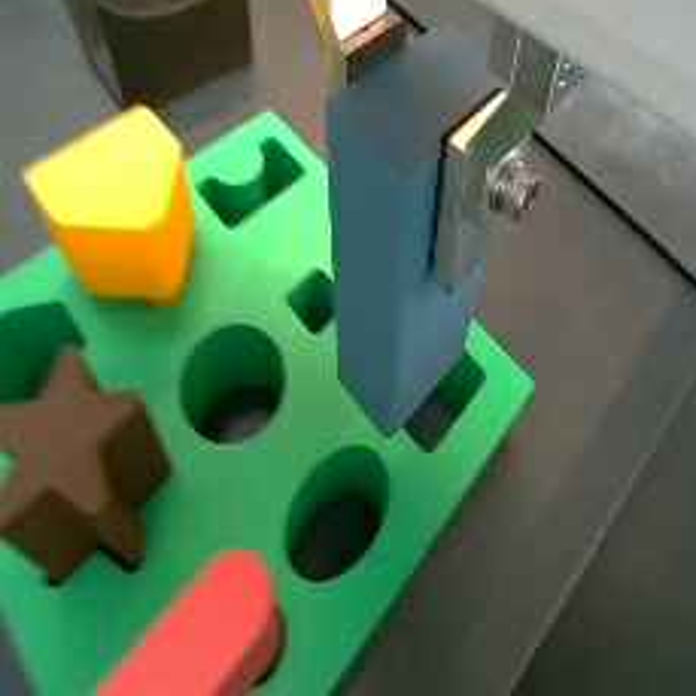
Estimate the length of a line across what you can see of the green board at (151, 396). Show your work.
Real size ≈ 23.1 cm
Edge pixels: (25, 266), (376, 628)
Apparent size = √((376 - 25)² + (628 - 266)²) = 504 px
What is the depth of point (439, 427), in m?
0.29
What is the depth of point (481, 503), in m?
0.28
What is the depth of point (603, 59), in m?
0.07
